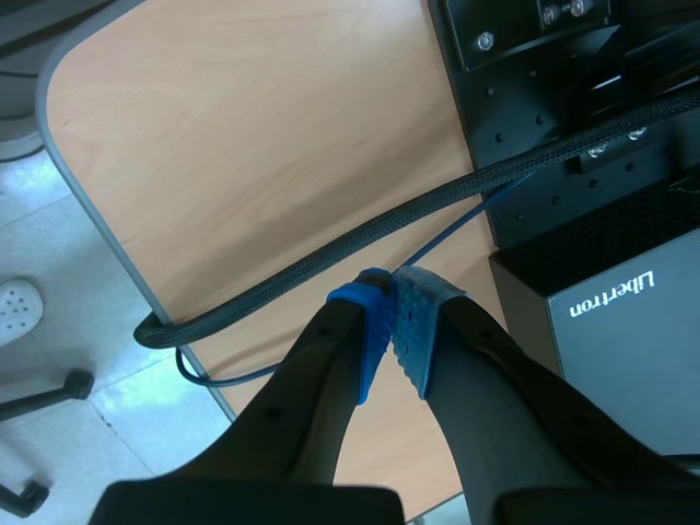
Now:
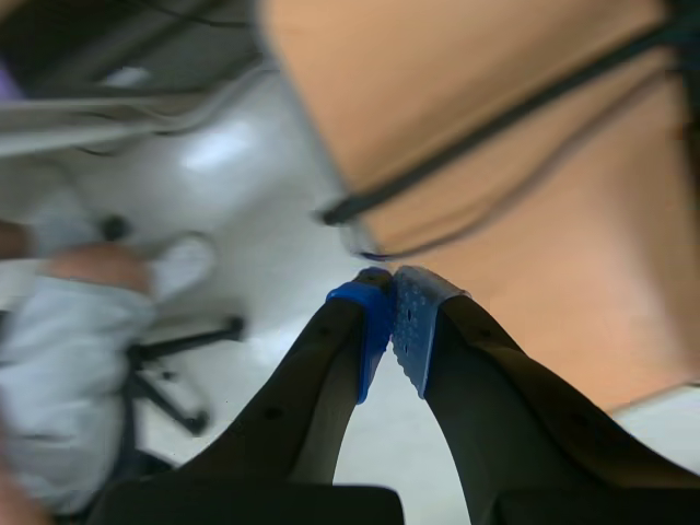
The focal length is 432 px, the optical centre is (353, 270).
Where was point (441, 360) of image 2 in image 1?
on the gripper
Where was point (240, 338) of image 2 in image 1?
[84, 395]
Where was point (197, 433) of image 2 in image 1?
[30, 508]
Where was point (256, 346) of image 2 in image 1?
[106, 401]
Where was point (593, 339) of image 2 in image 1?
[428, 437]
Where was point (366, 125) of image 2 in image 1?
[183, 253]
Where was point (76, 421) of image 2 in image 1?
out of view
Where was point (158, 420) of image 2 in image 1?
out of view
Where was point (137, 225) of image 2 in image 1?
out of view
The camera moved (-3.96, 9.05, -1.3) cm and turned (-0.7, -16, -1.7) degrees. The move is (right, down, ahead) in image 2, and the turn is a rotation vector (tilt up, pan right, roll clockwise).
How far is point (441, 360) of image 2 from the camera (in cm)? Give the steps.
Match in image 1: it moves with the camera, so can't triangulate
Depth by eye: about 10.4 cm
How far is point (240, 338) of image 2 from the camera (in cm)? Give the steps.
Match in image 1: (84, 395)
Lens distortion: small
Without the rotation = (84, 395) rotated by (0.7, 16, 1.7) degrees = (227, 370)
Disparity in y = 370 - 338 = 32 px
Pixels from centre = 370 - 270 = 100 px
Depth = (focal length * move down - pixels from centre * move ahead) / disparity = (432 * 9.05 - 100 * (-1.3)) / 32 = (3909.6 - (-130)) / 32 = 4039.6 / 32 = 126.2 cm
